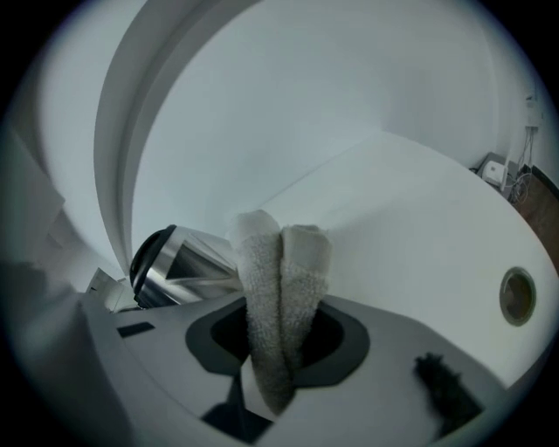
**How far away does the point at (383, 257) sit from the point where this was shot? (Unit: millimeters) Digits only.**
157

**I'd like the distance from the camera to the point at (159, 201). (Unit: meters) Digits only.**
0.548

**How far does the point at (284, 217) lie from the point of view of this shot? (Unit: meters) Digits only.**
0.377

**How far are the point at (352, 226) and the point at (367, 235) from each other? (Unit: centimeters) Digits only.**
3.3

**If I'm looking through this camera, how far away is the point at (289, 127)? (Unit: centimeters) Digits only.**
35.5

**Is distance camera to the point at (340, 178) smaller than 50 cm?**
yes

